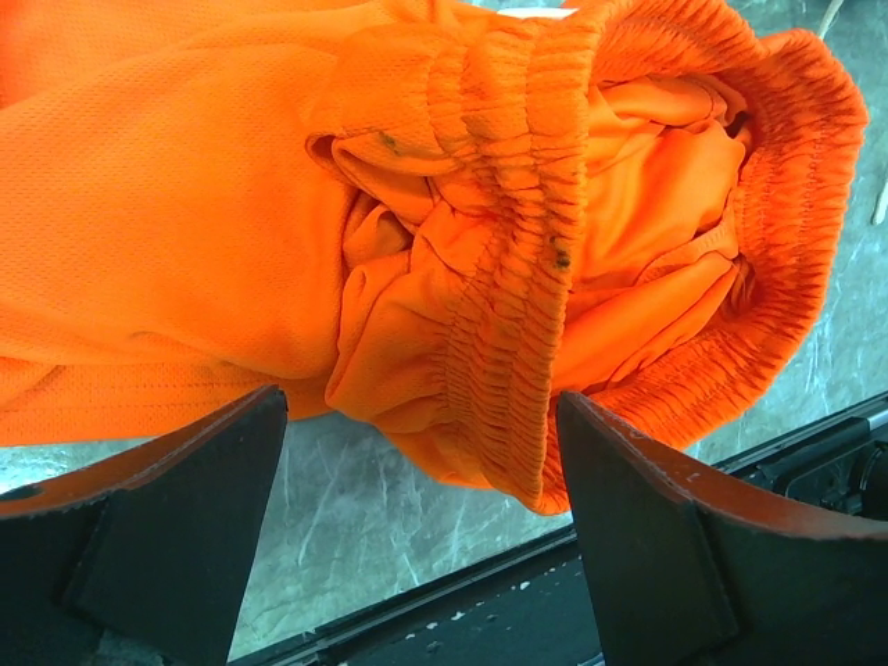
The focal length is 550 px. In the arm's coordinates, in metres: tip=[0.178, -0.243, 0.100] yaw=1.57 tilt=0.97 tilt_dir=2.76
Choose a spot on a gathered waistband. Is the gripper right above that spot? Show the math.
Gathered waistband: at (521, 278)
Spot straight below the gripper: (361, 385)
Error right in the image ≈ 0.029 m
Error up in the image ≈ 0.035 m
Image right, in the arm's axes = (cos(yaw), sin(yaw)) = (cos(1.57), sin(1.57)) = (0.001, 1.000)
Image up, in the arm's axes = (-sin(yaw), cos(yaw)) = (-1.000, 0.001)
Move = error right × image right + error up × image up = 0.029 × (0.001, 1.000) + 0.035 × (-1.000, 0.001) = (-0.035, 0.029) m
Goal = tip + move = (0.178, -0.243) + (-0.035, 0.029) = (0.143, -0.214) m
Distance to move = √((-0.035)² + 0.029²) = 0.045 m
Lined up (within 0.02 m)? 0.045 ≥ 0.02, so no
